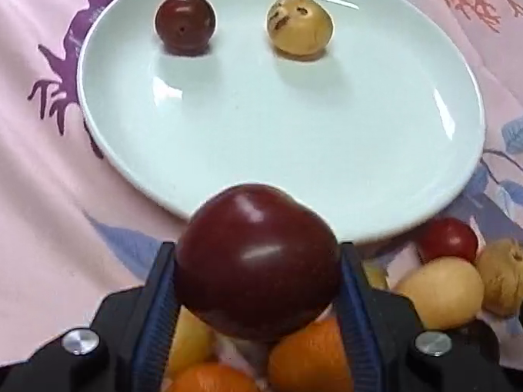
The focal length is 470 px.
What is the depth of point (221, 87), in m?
0.301
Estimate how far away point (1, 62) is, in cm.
30.1
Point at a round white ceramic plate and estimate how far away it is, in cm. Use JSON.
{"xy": [294, 151], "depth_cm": 27.4}
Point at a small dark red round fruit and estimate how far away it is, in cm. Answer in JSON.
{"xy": [186, 22], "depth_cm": 29.8}
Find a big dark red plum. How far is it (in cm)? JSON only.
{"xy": [257, 262], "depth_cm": 10.1}
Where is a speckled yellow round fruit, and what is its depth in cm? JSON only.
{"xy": [298, 26], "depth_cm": 30.7}
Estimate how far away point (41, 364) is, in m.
0.069
